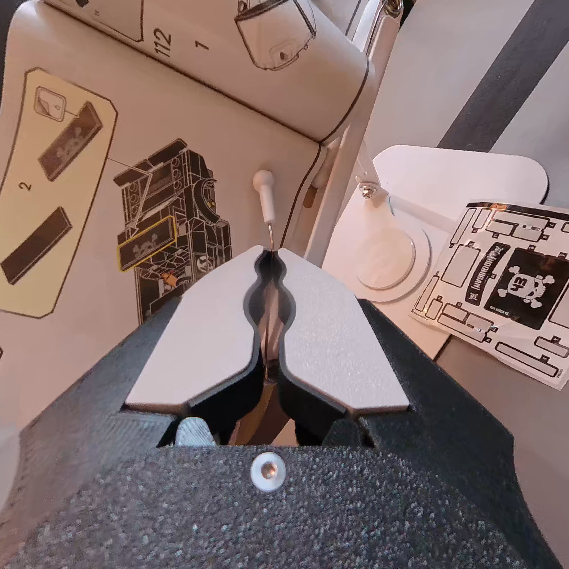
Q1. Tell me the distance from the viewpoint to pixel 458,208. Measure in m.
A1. It's roughly 0.250 m from the lens.

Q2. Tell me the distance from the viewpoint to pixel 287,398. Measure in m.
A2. It's roughly 0.073 m from the lens.

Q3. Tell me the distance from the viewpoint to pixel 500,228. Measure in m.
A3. It's roughly 0.219 m from the lens.

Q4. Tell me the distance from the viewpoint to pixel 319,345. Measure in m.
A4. It's roughly 0.079 m from the lens.

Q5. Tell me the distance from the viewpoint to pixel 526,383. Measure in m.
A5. It's roughly 0.198 m from the lens.

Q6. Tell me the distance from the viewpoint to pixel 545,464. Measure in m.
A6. It's roughly 0.185 m from the lens.

